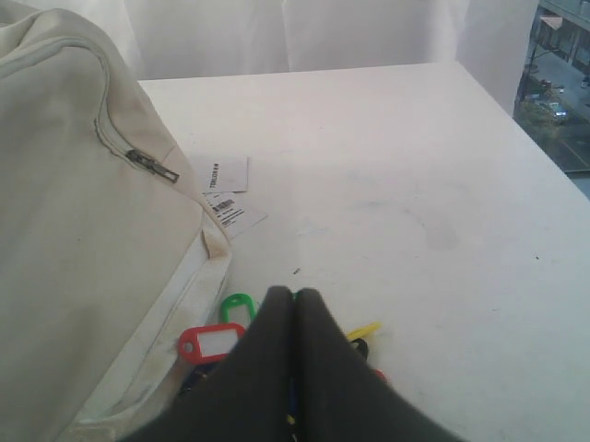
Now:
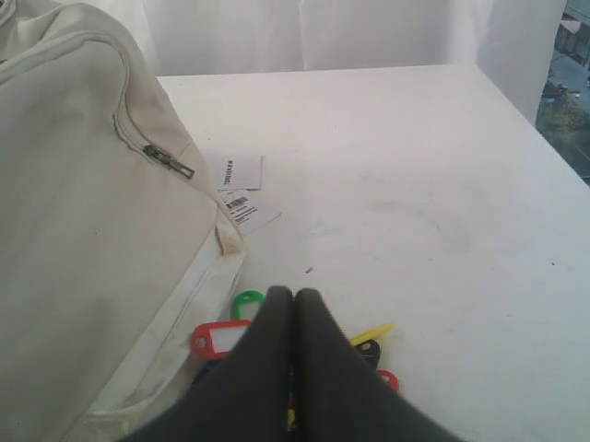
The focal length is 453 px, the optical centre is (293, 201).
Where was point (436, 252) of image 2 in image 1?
[422, 250]
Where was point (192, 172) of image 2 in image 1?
[176, 176]
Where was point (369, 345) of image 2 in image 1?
[357, 344]
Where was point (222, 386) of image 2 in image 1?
on the gripper
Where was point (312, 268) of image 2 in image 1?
[299, 269]
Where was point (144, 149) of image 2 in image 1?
[127, 154]
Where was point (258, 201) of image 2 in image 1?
[245, 203]
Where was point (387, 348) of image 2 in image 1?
[376, 347]
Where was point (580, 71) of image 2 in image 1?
[564, 66]
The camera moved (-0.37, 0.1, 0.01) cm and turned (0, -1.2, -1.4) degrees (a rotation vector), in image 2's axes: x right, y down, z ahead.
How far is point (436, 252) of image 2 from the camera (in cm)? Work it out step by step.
Match in image 1: (422, 250)
Lens distortion: small
Without the rotation = (422, 250) rotated by (0, 1.2, 1.4) degrees = (431, 254)
Parallax in x = 431 - 436 = -5 px, too small to triangulate
Estimated depth ≈ 36.6 cm
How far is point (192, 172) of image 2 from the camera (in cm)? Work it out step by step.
Match in image 1: (176, 176)
Lens distortion: small
Without the rotation = (176, 176) rotated by (0, 1.2, 1.4) degrees = (187, 173)
Parallax in x = 187 - 192 = -5 px, too small to triangulate
Estimated depth ≈ 37.2 cm
